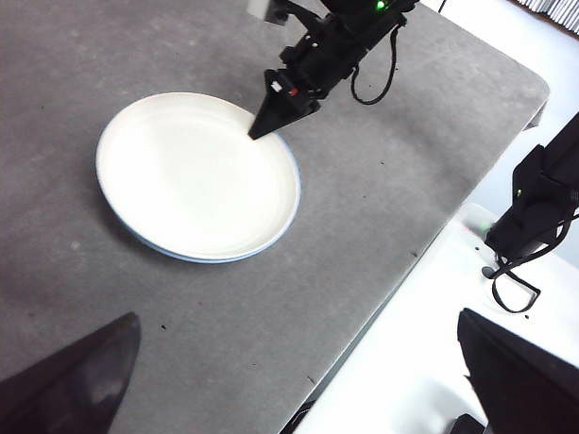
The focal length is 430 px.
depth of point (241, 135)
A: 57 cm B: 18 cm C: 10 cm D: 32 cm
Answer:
A
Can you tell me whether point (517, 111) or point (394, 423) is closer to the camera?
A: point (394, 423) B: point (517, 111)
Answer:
A
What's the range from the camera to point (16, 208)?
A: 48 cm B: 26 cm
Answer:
A
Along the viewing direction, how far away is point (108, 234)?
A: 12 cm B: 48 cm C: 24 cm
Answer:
B
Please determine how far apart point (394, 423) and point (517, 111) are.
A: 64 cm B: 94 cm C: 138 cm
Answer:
A
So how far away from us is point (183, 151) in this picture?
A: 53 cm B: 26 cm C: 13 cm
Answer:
A
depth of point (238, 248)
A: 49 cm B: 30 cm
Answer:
A
